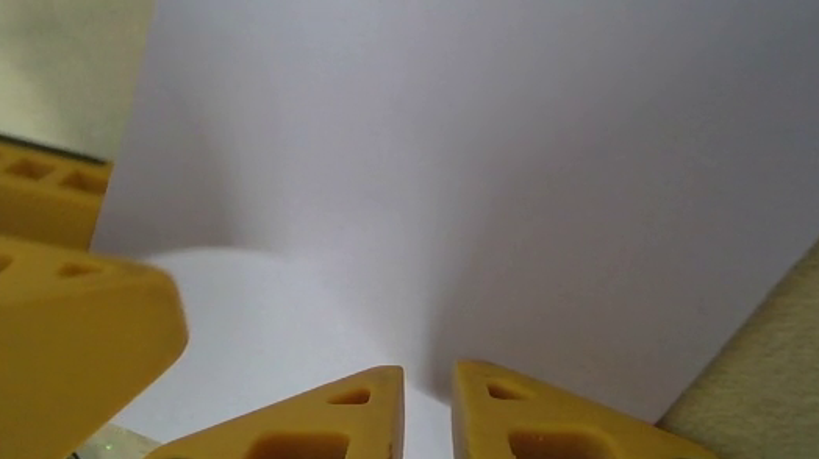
The side offset from the fingertips to the paper located at column 535, row 74 works out to 1.1 cm right.
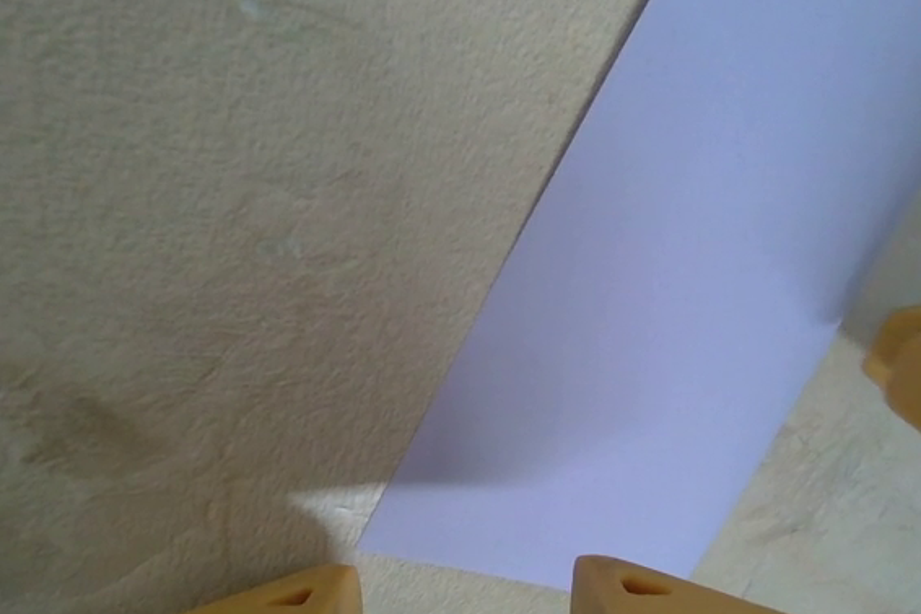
The side offset from the fingertips to the paper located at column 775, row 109 works out to 5.6 cm right.
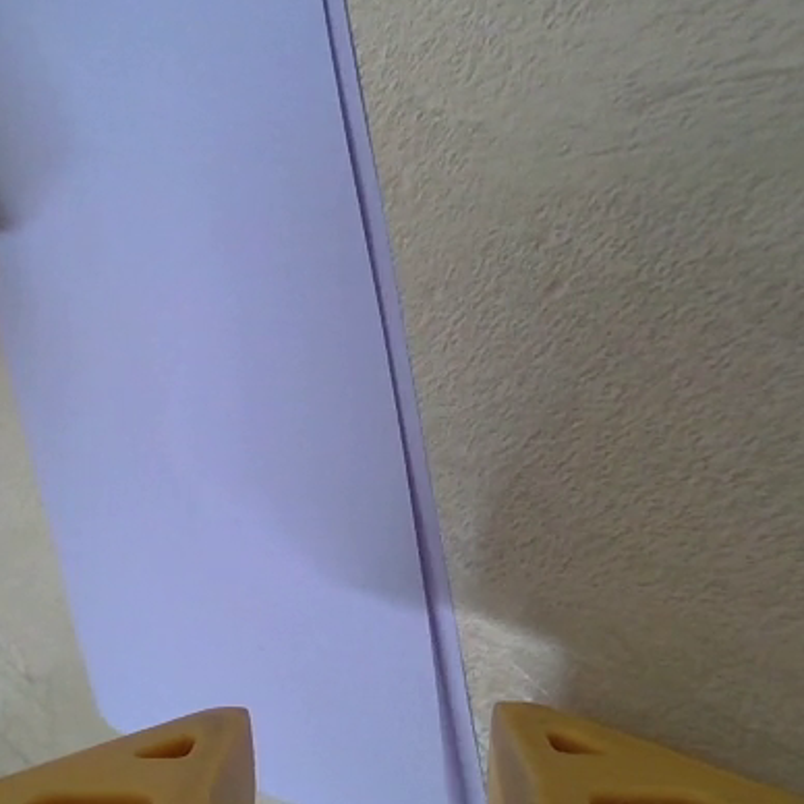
The side offset from the fingertips to the paper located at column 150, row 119 works out to 3.1 cm left.
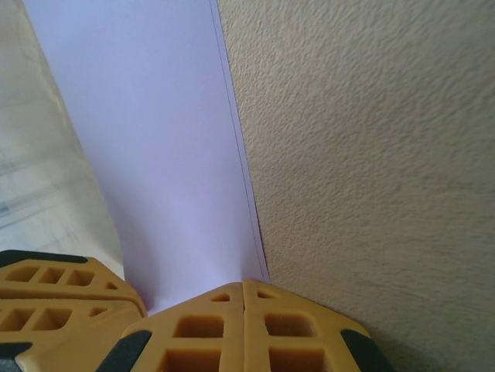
The side offset from the fingertips to the paper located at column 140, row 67 works out to 3.0 cm left.
